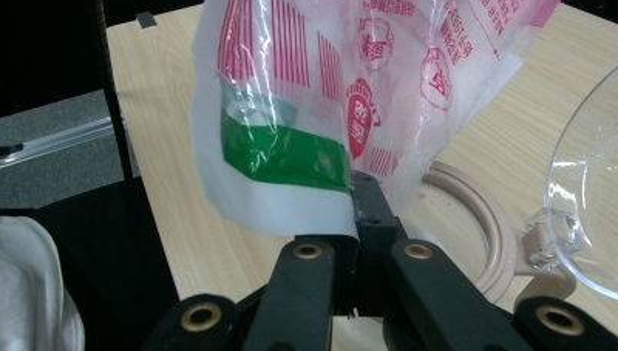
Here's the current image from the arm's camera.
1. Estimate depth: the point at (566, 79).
35.8 cm
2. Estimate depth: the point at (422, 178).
16.3 cm
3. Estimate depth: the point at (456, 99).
13.5 cm
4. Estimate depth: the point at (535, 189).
26.5 cm
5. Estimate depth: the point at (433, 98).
13.1 cm
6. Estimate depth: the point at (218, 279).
22.7 cm
